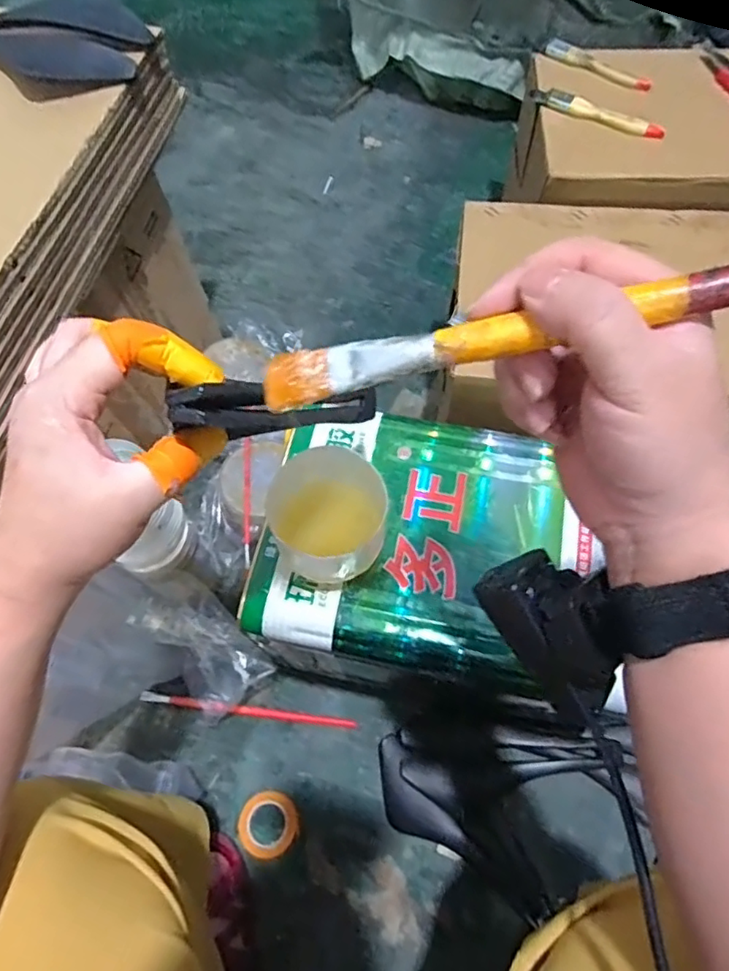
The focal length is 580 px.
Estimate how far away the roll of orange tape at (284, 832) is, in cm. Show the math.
Edge pixels: (267, 790), (267, 862)
Real size across the view ~ 7.8 cm
Size in pixels = 862 - 790 = 72 px
Distance from the camera = focal length * real size / size in pixels = 580 * 7.8 / 72 = 62.8 cm
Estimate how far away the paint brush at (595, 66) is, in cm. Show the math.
Edge pixels: (546, 45), (650, 89)
Real size across the view ~ 14.8 cm
Size in pixels = sqrt((650 - 546)**2 + (89 - 45)**2) = 113 px
Distance from the camera = focal length * real size / size in pixels = 580 * 14.8 / 113 = 76.0 cm
